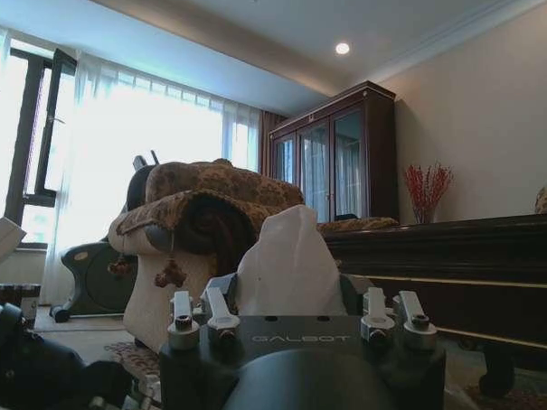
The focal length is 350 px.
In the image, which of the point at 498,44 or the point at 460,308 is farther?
the point at 498,44

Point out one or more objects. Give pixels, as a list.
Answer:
- crumpled white paper sheet (290, 265)

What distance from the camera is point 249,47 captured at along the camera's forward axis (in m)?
3.37

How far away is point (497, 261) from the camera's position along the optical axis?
0.60m

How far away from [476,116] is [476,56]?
0.52 metres

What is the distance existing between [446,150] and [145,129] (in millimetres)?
2901

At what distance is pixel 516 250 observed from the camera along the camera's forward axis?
1.875ft

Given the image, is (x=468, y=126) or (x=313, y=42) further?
(x=313, y=42)

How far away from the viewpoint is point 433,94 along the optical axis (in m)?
3.12

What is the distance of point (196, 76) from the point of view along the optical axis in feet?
12.09

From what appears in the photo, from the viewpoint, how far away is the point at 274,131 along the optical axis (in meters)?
4.32

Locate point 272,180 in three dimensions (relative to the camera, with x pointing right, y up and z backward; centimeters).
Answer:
(-0.6, 15.1, -215.7)

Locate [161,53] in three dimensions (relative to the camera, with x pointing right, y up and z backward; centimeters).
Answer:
(-104.6, 141.4, -327.1)

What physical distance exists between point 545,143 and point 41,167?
4.00m

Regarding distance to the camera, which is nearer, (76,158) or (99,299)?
(99,299)

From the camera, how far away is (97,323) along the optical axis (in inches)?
90.42

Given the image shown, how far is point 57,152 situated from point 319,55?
8.872 ft

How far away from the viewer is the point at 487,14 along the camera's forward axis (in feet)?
9.22
